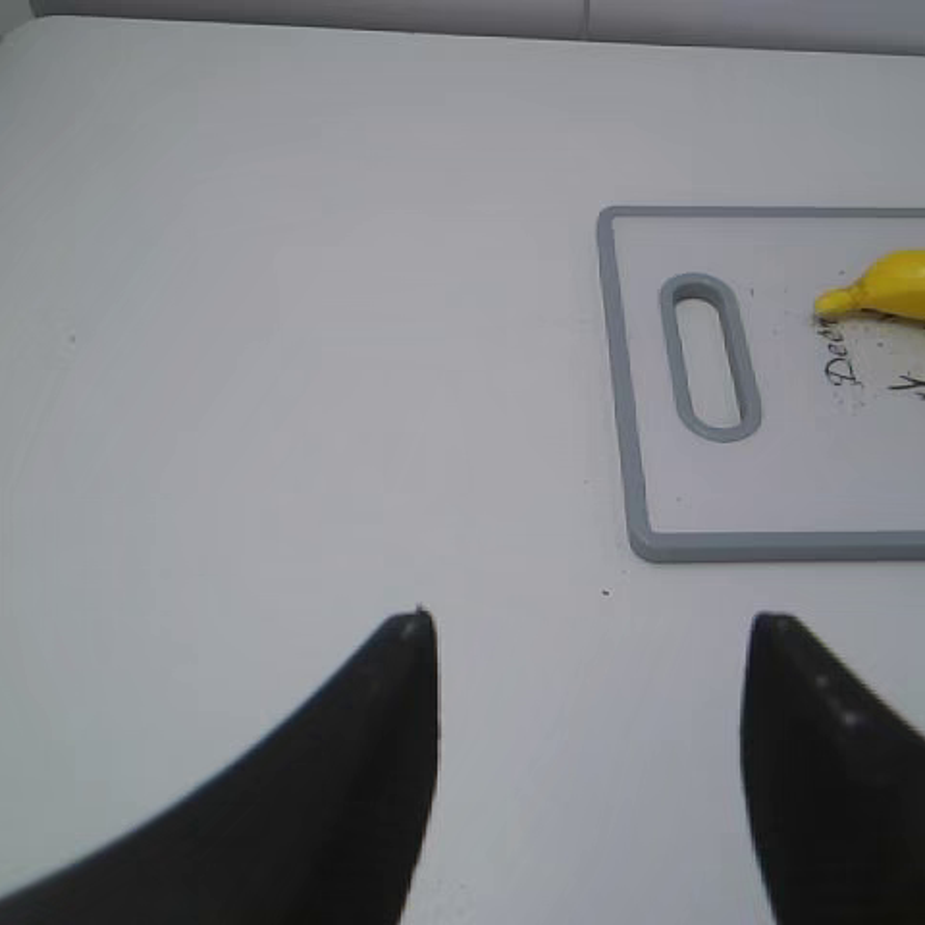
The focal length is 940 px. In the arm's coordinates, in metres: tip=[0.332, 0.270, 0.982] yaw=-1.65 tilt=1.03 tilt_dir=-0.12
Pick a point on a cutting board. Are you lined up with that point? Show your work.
Cutting board: at (656, 521)
Going straight down, the gripper lands: below the image
Gap right in the image ≈ 0.049 m
Gap up in the image ≈ 0.172 m
Image right, in the arm's axes = (cos(yaw), sin(yaw)) = (cos(-1.65), sin(-1.65)) = (-0.079, -0.997)
Image up, in the arm's axes = (-sin(yaw), cos(yaw)) = (0.997, -0.079)
Move = gap right · image right + gap up · image up = 0.049 · (-0.079, -0.997) + 0.172 · (0.997, -0.079) = (0.168, -0.062) m
Goal = tip + move = (0.332, 0.270) + (0.168, -0.062) = (0.500, 0.208) m
Length of the move = √(0.168² + (-0.062)²) = 0.179 m
Lined up (within 0.02 m)? 0.179 ≥ 0.02, so no
